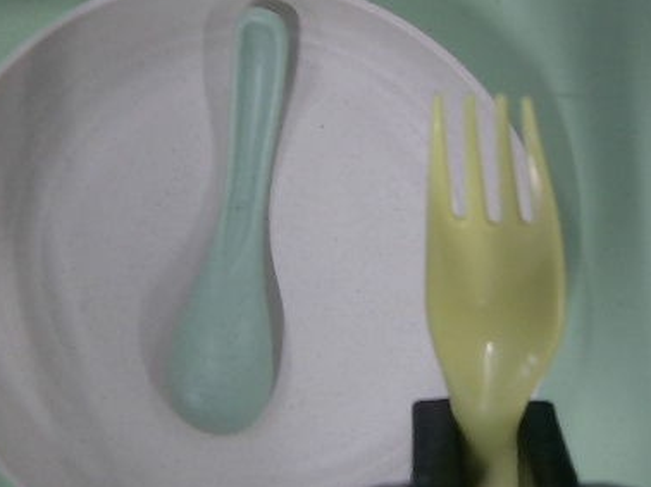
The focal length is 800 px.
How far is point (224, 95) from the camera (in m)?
0.26
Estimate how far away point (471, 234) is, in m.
0.15
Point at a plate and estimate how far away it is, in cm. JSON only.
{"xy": [69, 212], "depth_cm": 26.3}
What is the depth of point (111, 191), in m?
0.26
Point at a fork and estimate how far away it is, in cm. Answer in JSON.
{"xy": [495, 269], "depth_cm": 15.2}
